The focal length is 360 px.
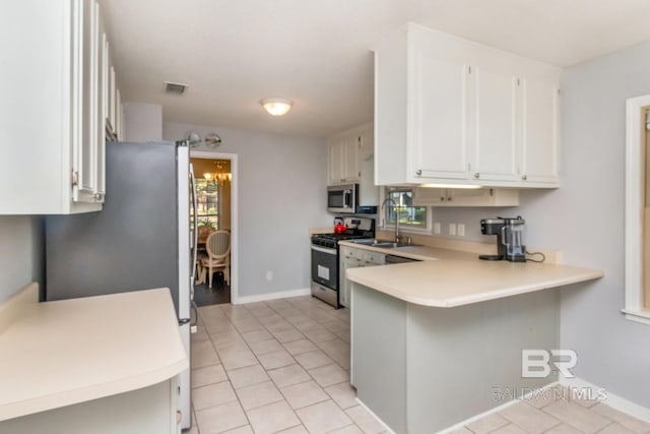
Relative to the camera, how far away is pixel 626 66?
224 centimetres

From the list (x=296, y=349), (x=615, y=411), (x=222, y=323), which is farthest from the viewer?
(x=222, y=323)

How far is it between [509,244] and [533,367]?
0.87 metres

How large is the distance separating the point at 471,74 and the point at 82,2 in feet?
6.48

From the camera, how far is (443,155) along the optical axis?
209cm

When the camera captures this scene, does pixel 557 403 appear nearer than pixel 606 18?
No

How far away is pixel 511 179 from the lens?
2.36 m

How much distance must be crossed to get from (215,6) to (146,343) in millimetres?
1593

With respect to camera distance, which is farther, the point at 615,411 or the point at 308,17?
the point at 615,411

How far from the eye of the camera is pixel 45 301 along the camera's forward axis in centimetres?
180

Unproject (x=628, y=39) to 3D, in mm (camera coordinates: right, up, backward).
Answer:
(1799, 1055, -2107)

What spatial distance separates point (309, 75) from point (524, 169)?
1687 millimetres

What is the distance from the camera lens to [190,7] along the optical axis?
1.79 meters

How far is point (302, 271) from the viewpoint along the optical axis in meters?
5.15

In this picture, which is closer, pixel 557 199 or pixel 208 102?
pixel 557 199

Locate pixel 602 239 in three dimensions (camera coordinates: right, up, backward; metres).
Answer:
(1.84, -0.15, -2.36)

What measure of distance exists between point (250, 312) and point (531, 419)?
3.08 m

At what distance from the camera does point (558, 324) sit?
2592mm

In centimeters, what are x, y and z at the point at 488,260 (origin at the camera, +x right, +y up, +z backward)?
(126, -34, -275)

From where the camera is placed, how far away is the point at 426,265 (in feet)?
8.25

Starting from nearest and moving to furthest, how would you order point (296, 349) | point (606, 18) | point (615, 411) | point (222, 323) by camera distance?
point (606, 18), point (615, 411), point (296, 349), point (222, 323)

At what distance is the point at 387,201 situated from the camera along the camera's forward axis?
4.49m

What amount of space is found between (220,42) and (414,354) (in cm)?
213
